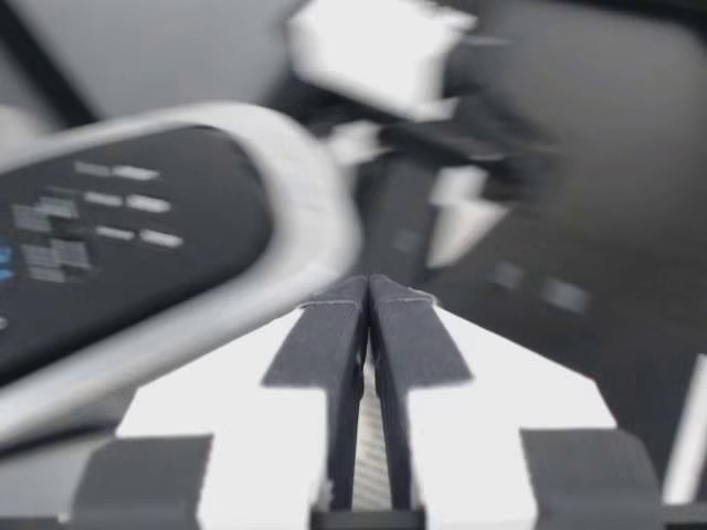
Verify: the glossy black top panel at x=123, y=244 has smaller depth from the camera than point x=71, y=93.
=> yep
